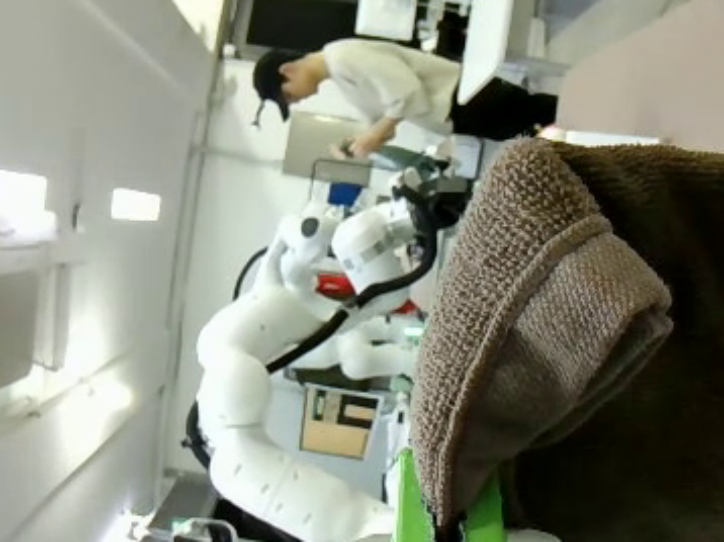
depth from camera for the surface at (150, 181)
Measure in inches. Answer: 191.8in.
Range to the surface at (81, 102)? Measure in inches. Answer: 137.7in.
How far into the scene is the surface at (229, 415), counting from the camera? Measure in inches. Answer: 44.8in.
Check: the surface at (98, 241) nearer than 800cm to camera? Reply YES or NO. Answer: YES.
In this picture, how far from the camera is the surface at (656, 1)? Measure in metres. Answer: 2.700m.
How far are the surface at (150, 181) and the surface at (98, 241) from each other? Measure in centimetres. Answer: 97.1cm.
